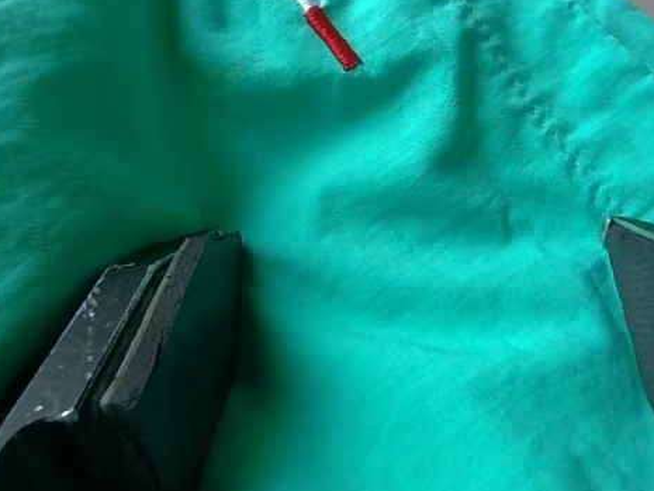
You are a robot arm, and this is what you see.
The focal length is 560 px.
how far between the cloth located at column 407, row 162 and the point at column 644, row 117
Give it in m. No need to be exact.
0.05
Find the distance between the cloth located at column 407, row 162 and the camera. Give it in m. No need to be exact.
0.10
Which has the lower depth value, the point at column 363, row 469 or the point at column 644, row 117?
point at column 363, row 469
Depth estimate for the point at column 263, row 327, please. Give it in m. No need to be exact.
0.09
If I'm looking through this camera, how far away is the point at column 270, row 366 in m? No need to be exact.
0.09
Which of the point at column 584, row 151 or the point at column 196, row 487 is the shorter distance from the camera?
point at column 196, row 487
